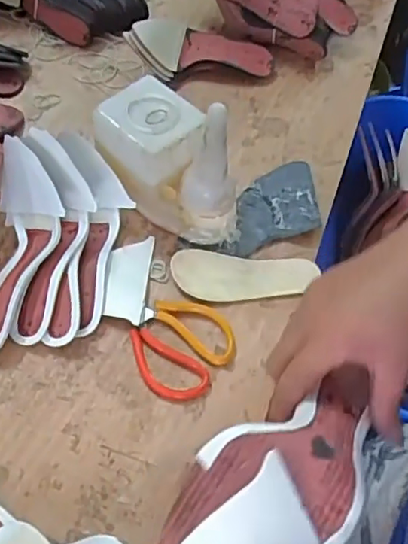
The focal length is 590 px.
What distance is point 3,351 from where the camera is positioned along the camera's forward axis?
0.667 meters

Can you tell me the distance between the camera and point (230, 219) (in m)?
0.762

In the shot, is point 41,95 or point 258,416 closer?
point 258,416

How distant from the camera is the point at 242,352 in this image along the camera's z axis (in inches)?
26.98

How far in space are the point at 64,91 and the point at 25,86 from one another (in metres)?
0.070

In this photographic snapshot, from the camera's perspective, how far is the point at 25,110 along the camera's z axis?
2.820 feet

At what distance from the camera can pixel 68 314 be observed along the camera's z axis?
0.669 metres

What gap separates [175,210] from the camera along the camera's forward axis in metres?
0.742

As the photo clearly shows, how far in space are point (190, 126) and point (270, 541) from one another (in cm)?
51.1

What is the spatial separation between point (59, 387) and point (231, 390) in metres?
0.189

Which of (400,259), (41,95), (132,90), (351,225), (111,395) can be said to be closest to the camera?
(400,259)

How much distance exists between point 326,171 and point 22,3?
1.862 ft

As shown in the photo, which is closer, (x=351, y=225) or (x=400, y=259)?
(x=400, y=259)

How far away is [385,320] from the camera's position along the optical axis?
0.377m

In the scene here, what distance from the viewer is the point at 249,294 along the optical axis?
724 millimetres

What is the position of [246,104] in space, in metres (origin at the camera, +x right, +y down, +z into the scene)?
(0.067, -0.266, 0.917)

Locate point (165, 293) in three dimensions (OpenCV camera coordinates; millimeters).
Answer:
(-48, 26, 727)

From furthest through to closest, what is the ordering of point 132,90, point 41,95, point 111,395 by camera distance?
point 41,95 > point 132,90 > point 111,395

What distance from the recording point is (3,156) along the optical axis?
708mm

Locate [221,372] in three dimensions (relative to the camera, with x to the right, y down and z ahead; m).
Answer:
(0.020, 0.112, 0.673)

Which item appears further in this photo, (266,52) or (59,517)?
(266,52)

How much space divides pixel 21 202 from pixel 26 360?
19.3cm

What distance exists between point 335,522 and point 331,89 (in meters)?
0.763
